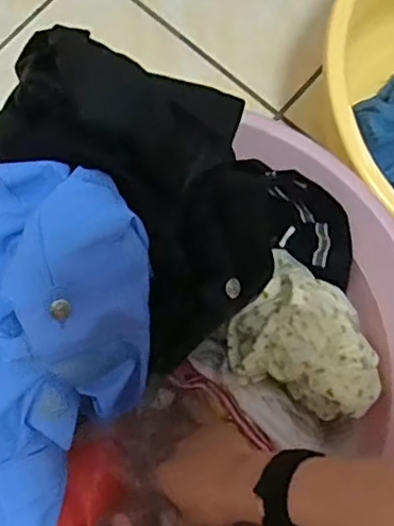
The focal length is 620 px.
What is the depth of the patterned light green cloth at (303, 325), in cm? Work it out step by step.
Edges: (236, 314), (376, 400)
Actual span ≈ 14.0 cm
Span in pixels = √((376 - 236)² + (400 - 314)²) = 164 px
Distance from the camera = focal length · actual span / span in pixels = 620 · 14.0 / 164 = 52.9 cm
